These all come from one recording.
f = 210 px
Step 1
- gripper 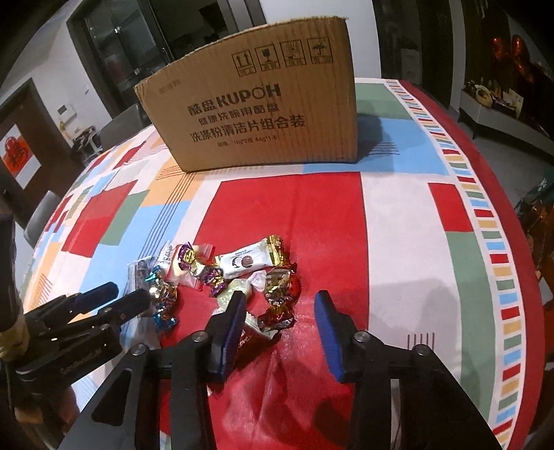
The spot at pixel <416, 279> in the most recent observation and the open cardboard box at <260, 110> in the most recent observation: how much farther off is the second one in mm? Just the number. 47
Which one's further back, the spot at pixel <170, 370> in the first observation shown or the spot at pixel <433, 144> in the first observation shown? spot at pixel <433, 144> in the first observation shown
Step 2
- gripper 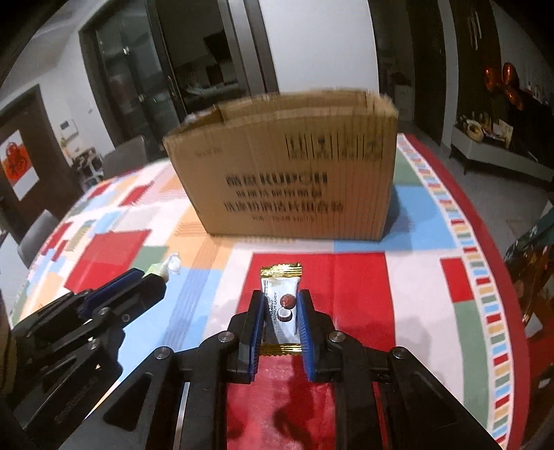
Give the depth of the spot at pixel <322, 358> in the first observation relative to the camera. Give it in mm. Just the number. 117
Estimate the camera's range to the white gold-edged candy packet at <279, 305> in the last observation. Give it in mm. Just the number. 121
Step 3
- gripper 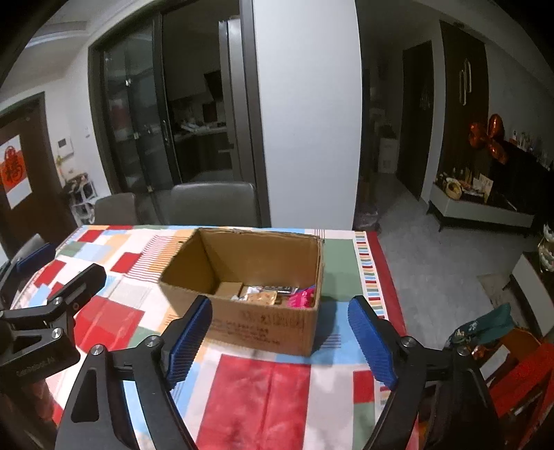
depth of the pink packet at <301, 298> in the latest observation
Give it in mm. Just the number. 374
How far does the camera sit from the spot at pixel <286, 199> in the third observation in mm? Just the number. 1438
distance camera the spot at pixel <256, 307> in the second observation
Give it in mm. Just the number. 102
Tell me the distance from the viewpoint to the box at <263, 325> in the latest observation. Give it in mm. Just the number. 269
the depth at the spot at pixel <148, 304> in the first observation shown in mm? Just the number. 149
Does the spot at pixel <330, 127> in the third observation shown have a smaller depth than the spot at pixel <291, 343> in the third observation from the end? No.
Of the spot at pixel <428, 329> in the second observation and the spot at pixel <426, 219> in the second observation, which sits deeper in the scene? spot at pixel <426, 219> in the second observation
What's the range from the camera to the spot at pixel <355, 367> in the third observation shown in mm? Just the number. 295
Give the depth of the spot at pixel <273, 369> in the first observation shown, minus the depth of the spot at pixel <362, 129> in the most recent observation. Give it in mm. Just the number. -976
